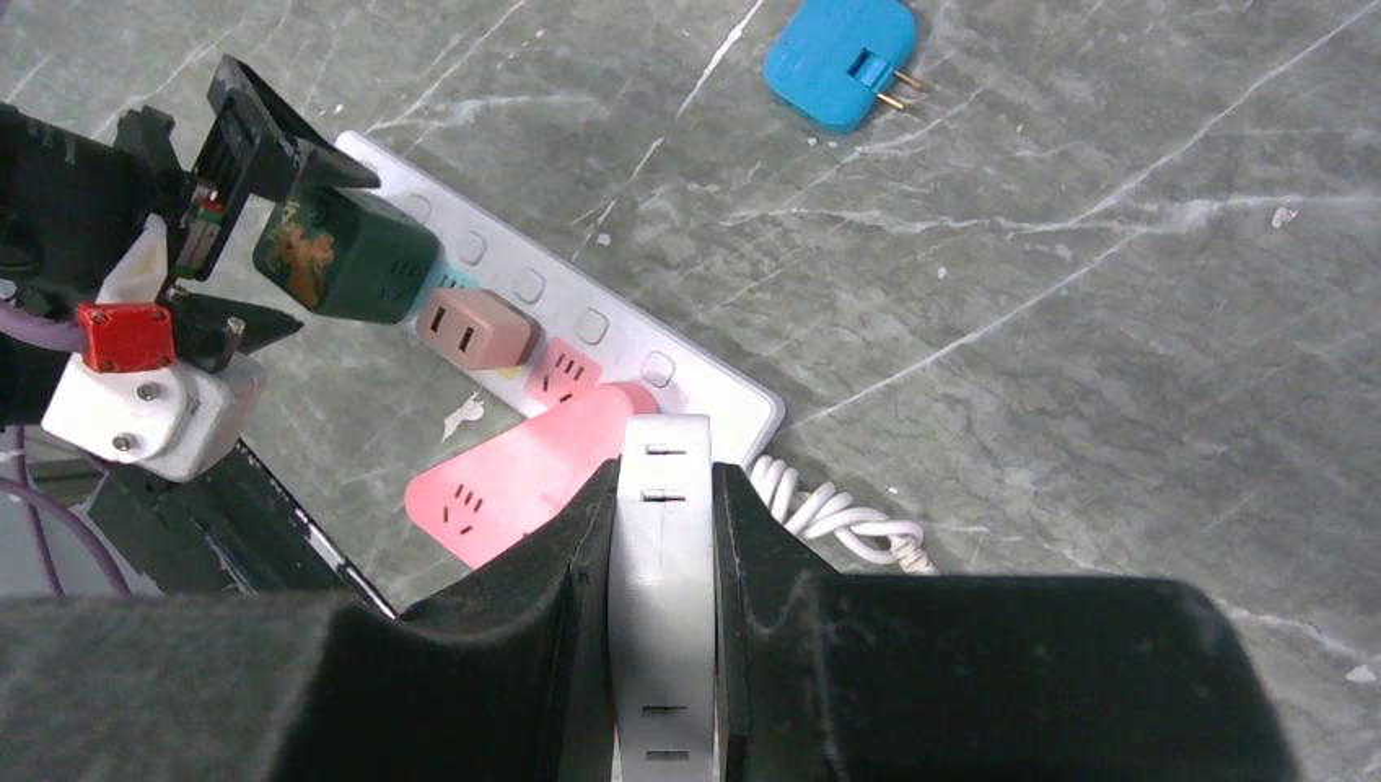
Would the power strip at (606, 342) have to move leftward in the image to sit directly above or below the blue two-pin plug at (841, 49)? no
Wedging a spacer between the brown USB adapter at (476, 329) and the blue two-pin plug at (841, 49), should it be placed just right or left of the brown USB adapter at (476, 329) in the image? right
